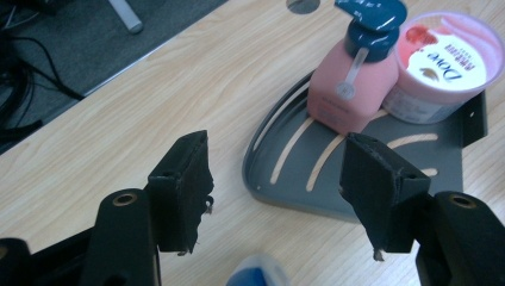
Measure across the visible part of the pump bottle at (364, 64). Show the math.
Actual span ~ 6.4 cm
Endpoints: (327, 53), (397, 75)
Span in pixels = sqrt((397 - 327)**2 + (75 - 53)**2) = 73 px
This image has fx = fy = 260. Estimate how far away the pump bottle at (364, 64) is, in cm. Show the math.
Distance from the camera = focal length * actual span / span in pixels = 260 * 6.4 / 73 = 22.8 cm
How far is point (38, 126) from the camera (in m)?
1.125
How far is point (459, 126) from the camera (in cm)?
28.6
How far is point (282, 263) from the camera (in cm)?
26.2
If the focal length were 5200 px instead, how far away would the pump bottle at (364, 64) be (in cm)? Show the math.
Distance from the camera = focal length * actual span / span in pixels = 5200 * 6.4 / 73 = 455.9 cm
